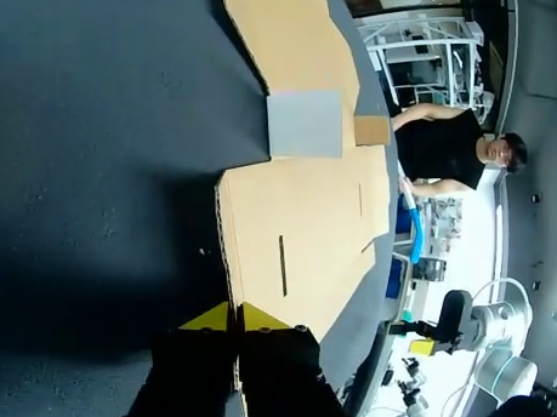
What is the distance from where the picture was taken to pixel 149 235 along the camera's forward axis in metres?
0.083

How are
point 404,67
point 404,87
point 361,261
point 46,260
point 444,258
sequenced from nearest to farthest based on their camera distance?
point 46,260 < point 361,261 < point 404,67 < point 404,87 < point 444,258

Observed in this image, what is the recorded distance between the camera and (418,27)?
2195 millimetres

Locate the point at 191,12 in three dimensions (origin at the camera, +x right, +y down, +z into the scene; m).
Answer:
(-0.037, -0.094, 0.091)

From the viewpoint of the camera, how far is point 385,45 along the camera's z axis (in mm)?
2206

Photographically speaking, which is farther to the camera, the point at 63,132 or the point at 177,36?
the point at 177,36

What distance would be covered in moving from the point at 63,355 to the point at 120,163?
70mm

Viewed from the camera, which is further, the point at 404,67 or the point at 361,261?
the point at 404,67

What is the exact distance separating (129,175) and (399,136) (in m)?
1.429

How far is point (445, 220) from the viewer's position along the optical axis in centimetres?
422.5

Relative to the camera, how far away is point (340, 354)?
0.319 m

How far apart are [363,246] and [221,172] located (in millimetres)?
263

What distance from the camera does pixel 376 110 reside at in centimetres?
46.6

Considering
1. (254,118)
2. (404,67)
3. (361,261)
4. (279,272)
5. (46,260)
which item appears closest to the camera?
(46,260)

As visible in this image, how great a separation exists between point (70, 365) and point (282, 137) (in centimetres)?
14.2

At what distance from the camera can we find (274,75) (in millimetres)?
149

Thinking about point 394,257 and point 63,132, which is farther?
point 394,257

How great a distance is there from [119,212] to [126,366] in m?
0.060

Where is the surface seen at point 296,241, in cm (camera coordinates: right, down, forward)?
(1.3, 2.2, 17.3)

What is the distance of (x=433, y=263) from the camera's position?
3743 millimetres

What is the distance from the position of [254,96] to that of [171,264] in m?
0.099

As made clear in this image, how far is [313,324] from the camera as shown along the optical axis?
0.210 metres

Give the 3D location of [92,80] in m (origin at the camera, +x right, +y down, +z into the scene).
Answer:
(-0.059, -0.043, 0.060)
